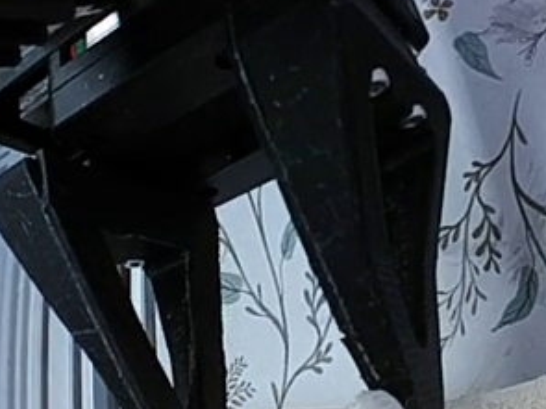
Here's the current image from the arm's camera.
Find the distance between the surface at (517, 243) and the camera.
222 millimetres.

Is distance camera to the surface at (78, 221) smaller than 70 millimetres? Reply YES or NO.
NO.

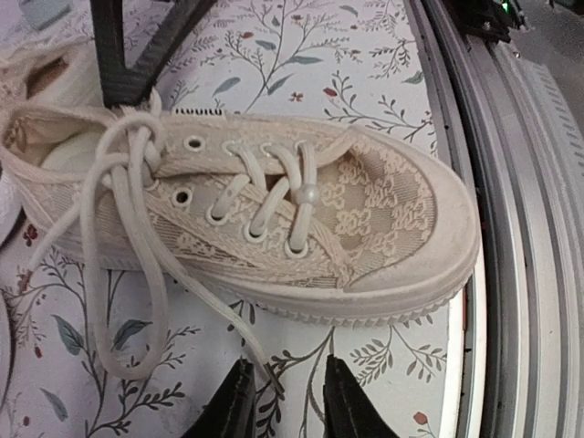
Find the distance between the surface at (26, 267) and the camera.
160 millimetres.

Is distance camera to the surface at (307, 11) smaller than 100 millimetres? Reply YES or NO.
NO.

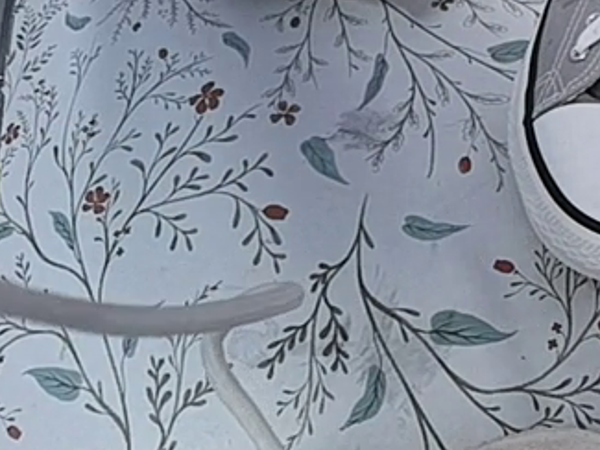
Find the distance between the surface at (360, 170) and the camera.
274 millimetres.

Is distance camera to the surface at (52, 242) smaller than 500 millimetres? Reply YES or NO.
YES.

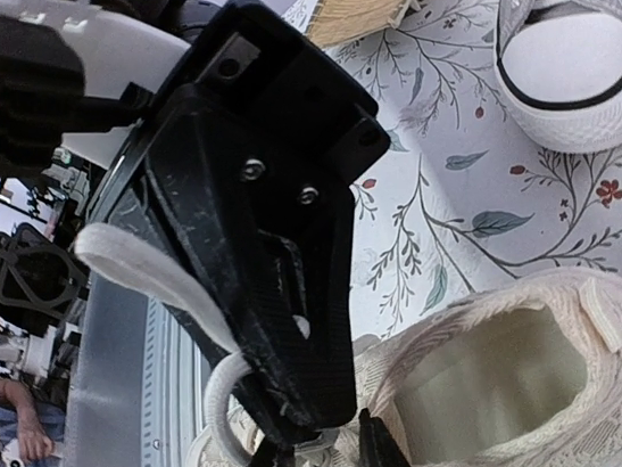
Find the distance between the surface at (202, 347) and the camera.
84 millimetres.

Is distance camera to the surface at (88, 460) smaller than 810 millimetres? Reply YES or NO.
YES.

